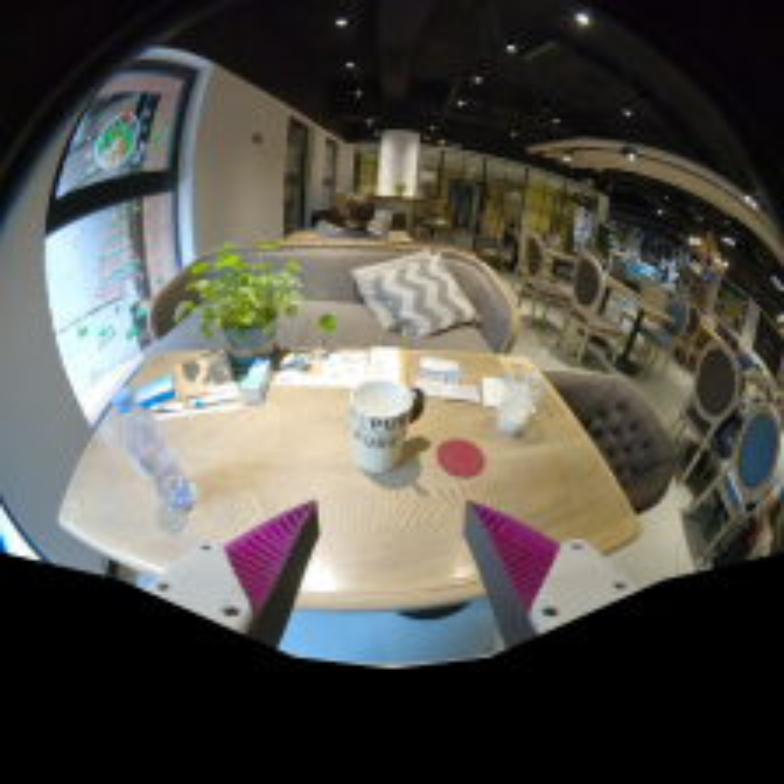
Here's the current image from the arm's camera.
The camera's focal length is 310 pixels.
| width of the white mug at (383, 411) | 8cm |
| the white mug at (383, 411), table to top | 13cm |
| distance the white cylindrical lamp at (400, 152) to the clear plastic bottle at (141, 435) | 540cm |
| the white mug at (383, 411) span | 14cm |
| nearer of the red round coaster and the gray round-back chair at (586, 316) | The red round coaster |
